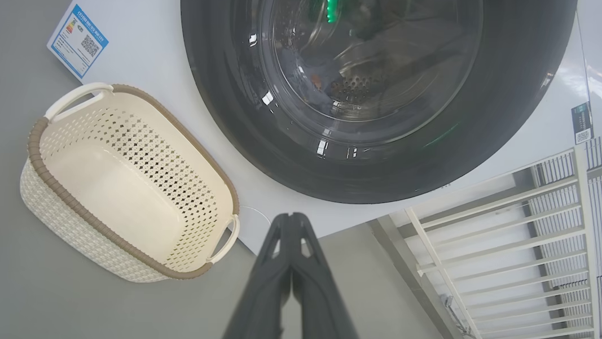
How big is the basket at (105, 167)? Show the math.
Real span: about 27.6 cm
Edge pixels: (46, 112), (211, 265)
Apparent span = sqrt((211 - 46)^2 + (265 - 112)^2) = 225 px
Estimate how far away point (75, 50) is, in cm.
42.3
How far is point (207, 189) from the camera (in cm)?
51.5
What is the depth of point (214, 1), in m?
0.335
